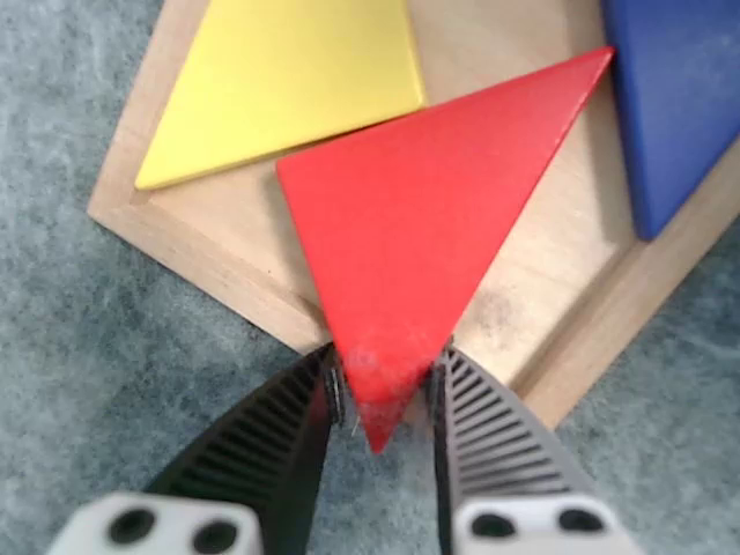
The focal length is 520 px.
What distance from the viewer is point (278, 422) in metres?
0.098

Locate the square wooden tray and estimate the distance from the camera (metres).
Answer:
[197, 265], 0.133 metres

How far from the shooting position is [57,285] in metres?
0.146

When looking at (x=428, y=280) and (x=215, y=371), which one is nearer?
(x=428, y=280)

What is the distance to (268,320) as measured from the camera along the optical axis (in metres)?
0.133

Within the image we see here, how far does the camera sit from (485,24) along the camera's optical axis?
0.363 ft

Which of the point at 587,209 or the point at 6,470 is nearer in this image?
the point at 587,209

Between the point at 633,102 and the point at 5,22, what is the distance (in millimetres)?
145

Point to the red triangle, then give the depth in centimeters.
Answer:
[428,231], 11.5 centimeters

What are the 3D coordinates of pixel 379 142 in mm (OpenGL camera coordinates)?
(2, 29, -113)

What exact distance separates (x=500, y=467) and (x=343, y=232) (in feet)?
0.195

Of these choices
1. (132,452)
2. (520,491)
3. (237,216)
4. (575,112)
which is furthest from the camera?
(132,452)

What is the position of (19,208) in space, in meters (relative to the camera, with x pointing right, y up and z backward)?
(-0.095, 0.018, -0.142)

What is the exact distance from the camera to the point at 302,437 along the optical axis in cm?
9.7

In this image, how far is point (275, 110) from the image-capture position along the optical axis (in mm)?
120

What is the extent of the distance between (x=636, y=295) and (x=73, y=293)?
14.4 centimetres

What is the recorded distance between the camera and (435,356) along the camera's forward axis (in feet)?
0.394

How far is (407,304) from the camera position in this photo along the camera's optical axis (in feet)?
0.392
